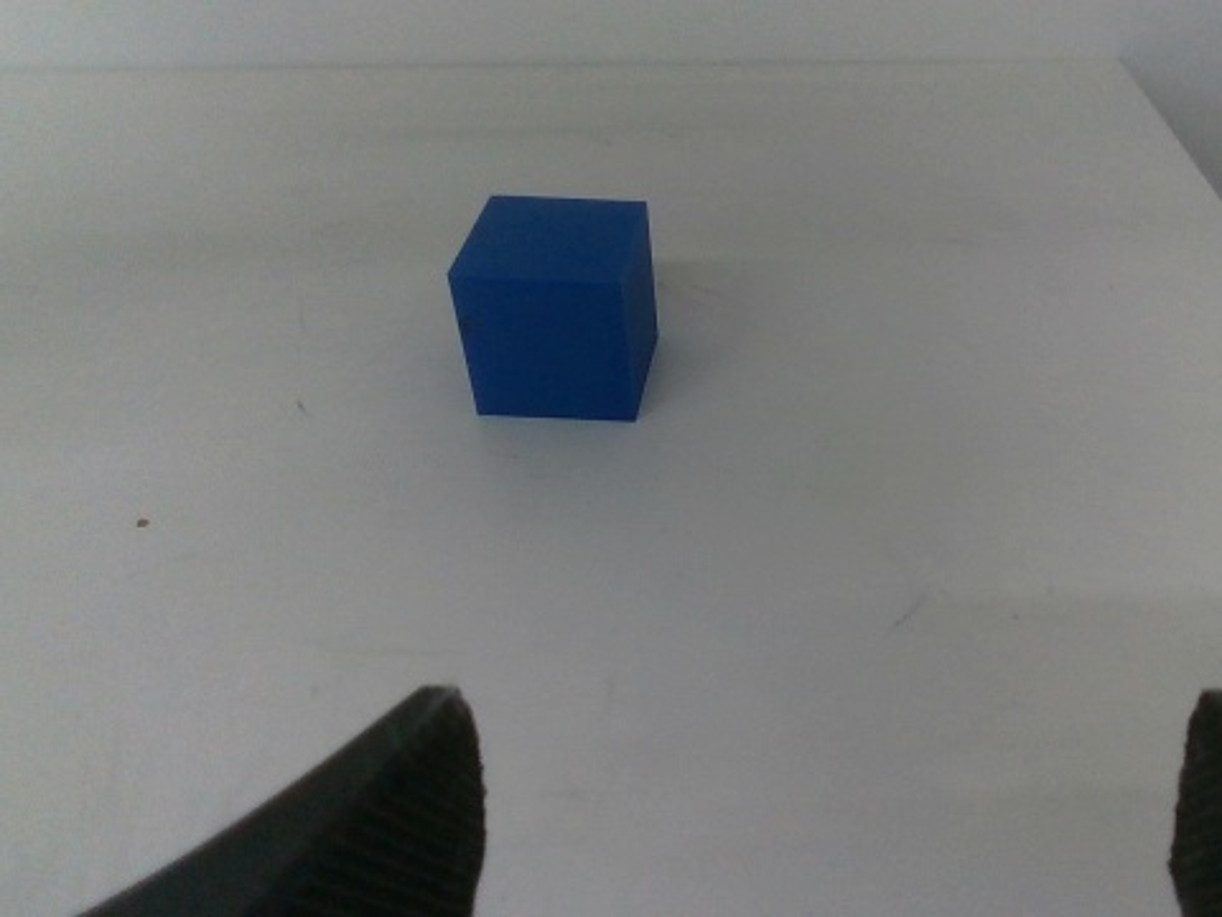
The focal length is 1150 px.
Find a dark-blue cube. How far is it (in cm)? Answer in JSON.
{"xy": [551, 309], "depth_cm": 34.1}
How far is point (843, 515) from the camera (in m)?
0.33
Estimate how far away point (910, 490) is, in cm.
34.3
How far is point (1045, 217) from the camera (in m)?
0.47
